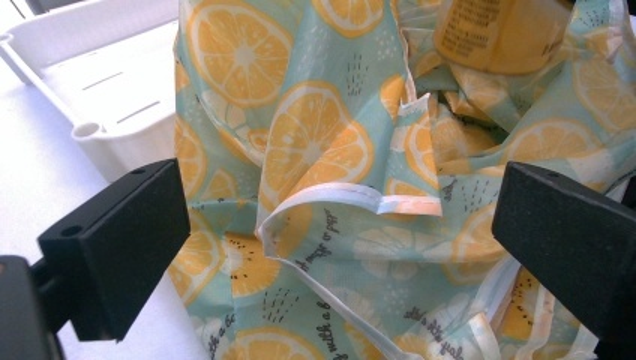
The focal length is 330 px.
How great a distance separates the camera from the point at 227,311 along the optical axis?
0.131 meters

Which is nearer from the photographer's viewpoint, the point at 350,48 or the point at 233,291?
the point at 350,48

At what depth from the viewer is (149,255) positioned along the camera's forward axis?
3.01 inches

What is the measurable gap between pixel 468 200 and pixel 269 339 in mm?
99

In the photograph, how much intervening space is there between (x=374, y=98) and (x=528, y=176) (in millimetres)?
63

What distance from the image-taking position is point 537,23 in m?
0.159

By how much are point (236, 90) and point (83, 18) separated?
0.855 ft

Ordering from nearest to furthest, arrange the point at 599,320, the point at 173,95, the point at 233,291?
the point at 599,320 → the point at 233,291 → the point at 173,95

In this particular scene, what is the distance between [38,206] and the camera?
192 mm

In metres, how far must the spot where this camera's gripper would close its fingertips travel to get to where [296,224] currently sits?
0.022

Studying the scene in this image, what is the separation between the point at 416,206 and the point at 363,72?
0.052m

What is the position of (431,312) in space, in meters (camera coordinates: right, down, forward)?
(0.047, 0.055, 0.134)

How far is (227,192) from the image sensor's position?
0.529 feet

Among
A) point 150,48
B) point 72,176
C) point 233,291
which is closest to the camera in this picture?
point 233,291

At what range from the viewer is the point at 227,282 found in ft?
0.457

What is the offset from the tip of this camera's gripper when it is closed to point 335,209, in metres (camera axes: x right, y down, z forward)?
(-0.004, 0.008, 0.004)

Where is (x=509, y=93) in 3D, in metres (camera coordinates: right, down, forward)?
(0.106, -0.048, 0.179)

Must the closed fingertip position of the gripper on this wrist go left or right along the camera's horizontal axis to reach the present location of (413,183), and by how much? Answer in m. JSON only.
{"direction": "right", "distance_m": 0.025}

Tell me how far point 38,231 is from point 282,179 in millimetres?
163

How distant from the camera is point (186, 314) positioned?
0.150 m

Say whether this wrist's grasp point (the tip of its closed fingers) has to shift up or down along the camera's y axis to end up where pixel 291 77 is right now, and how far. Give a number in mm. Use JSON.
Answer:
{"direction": "up", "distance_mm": 37}

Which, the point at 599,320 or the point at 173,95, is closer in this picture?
the point at 599,320

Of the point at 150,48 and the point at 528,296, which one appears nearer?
the point at 528,296

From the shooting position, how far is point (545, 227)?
2.85 inches

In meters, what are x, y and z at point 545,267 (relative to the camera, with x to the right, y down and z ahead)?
(0.051, 0.020, 0.073)

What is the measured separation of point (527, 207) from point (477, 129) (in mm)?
125

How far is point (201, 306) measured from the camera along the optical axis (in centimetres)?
13.6
